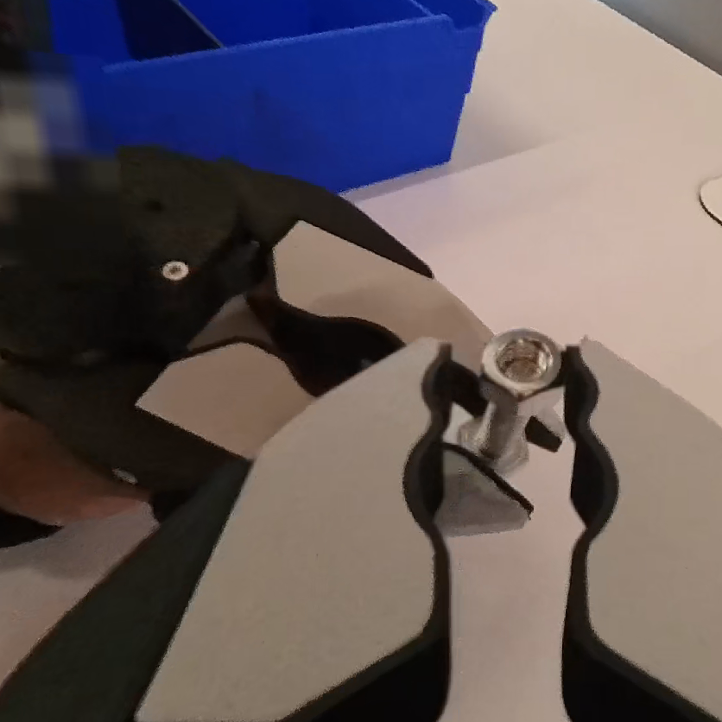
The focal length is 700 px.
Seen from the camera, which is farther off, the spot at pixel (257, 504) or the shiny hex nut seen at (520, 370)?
the shiny hex nut seen at (520, 370)
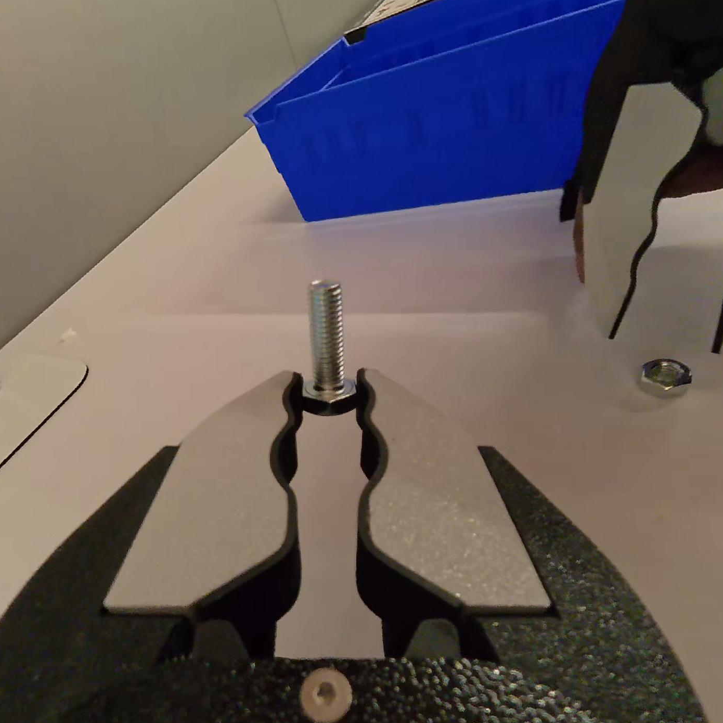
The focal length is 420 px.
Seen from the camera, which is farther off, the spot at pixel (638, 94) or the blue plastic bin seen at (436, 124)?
the blue plastic bin seen at (436, 124)
